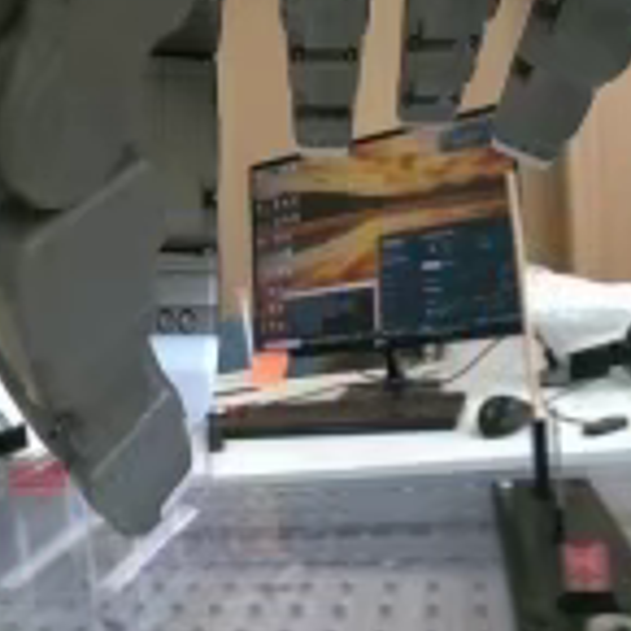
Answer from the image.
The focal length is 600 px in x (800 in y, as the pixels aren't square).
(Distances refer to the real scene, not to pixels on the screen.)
The straight-line distance between the spot at <537, 546> and the spot at <271, 63> is 2.80 metres.
The scene depth at the spot at <502, 32> is 2.73 metres.
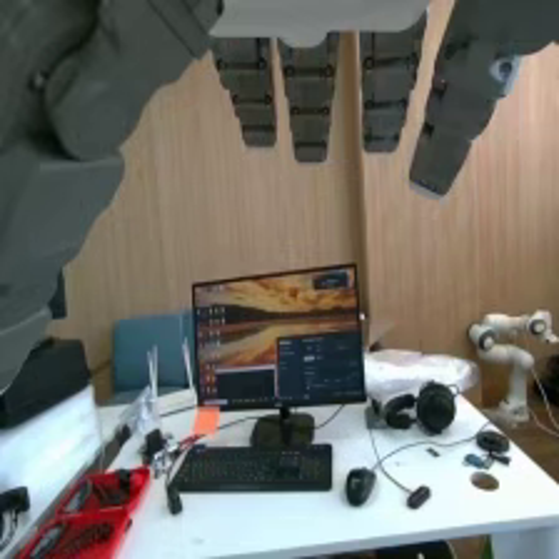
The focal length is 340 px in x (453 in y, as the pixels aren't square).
The straight-line distance between the spot at <338, 170> and the spot at <403, 185> is 0.51 metres.
The scene depth at the spot at <403, 185> is 2.48 metres.
